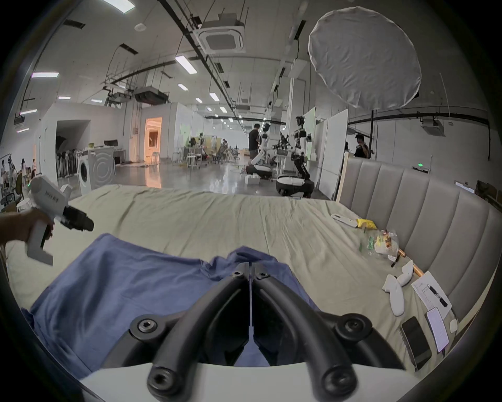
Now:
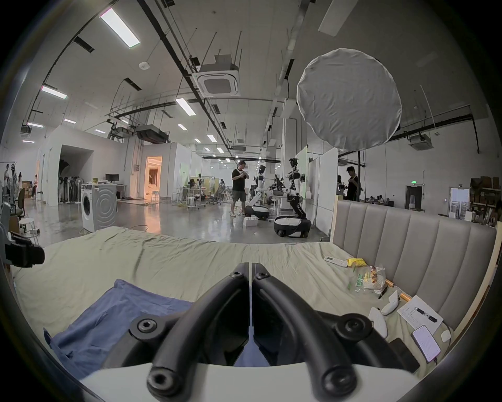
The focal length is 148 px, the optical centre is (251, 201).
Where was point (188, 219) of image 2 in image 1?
[189, 178]
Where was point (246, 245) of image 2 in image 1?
[246, 196]
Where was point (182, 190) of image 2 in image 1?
[182, 150]
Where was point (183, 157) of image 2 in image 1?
[184, 118]
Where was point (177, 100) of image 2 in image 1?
[177, 58]
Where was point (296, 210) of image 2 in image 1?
[300, 170]
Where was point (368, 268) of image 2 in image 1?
[379, 231]
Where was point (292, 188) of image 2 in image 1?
[298, 146]
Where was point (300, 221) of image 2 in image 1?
[303, 181]
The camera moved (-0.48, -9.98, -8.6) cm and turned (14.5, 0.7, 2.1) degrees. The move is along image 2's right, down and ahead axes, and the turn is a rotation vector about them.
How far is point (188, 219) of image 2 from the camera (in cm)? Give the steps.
Same point in image 1: (189, 178)
Lens distortion: small
With the camera's turn undone = (189, 178) rotated by (-14.5, -0.7, -2.1) degrees = (187, 218)
Parallax in x = 187 - 188 = -1 px, too small to triangulate
Estimated depth ~ 379.6 cm
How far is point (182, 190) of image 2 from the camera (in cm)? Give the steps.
Same point in image 1: (182, 150)
Lens distortion: too large to triangulate
Estimated depth ~ 669.2 cm
